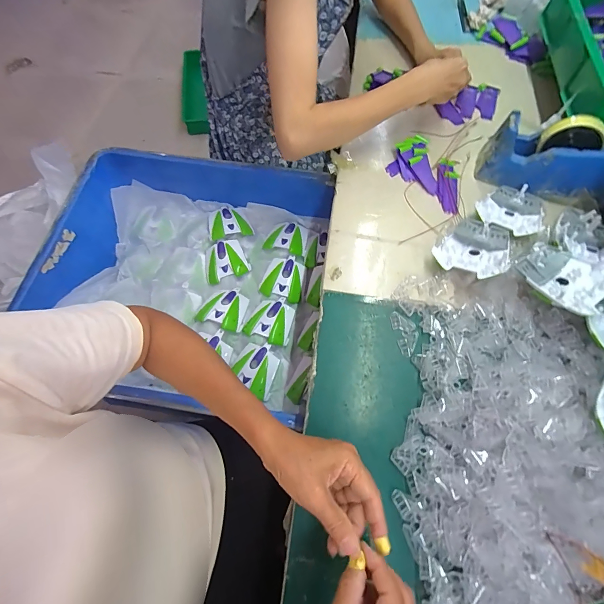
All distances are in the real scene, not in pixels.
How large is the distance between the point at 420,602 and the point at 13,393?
0.424 metres

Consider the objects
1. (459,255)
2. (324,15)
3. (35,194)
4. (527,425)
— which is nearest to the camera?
(527,425)

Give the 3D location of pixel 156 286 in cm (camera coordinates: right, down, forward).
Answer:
(-30.6, -3.2, 69.2)

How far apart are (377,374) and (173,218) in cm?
61.7

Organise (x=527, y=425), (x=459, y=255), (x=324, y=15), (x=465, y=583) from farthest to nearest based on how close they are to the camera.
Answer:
(x=324, y=15) > (x=459, y=255) > (x=527, y=425) > (x=465, y=583)

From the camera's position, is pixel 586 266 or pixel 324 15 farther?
pixel 324 15

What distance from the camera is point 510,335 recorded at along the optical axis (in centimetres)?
44.4

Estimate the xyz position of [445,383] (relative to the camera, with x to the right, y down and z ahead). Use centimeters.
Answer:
(18.5, 10.5, 42.2)

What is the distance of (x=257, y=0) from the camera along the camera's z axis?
491mm

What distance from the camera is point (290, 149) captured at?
1.745 feet

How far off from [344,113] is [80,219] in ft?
1.774

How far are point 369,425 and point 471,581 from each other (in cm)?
17.5

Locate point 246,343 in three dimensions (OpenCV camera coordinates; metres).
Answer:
(-0.109, 0.082, 0.644)

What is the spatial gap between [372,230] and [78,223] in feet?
1.863

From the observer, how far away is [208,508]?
0.479 m

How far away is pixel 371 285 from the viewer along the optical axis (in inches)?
19.70

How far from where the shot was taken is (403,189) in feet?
1.877

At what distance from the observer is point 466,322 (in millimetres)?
462

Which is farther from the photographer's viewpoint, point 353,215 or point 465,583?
point 353,215

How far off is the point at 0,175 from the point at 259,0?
6.406ft

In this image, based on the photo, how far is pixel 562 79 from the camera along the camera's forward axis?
577 mm

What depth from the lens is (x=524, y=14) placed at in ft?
2.392

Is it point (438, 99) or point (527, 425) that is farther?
point (438, 99)
